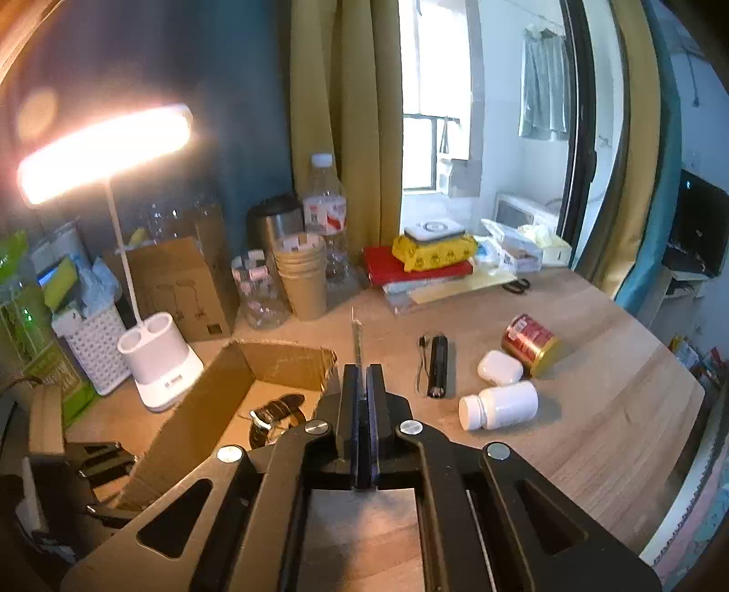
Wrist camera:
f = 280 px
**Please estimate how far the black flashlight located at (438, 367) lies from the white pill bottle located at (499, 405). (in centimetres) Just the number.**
9.3

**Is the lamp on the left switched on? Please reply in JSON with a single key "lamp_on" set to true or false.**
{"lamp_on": true}

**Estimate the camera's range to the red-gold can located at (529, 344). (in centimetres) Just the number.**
28.1

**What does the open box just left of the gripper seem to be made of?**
Brown cardboard

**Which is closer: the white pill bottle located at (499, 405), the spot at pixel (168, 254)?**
white pill bottle located at (499, 405)

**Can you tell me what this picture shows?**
A black robotic gripper reaches over a wooden table holding a cardboard box, a lit lamp, a white bottle, a red and gold can and other household items, with curtains and a bright window behind.

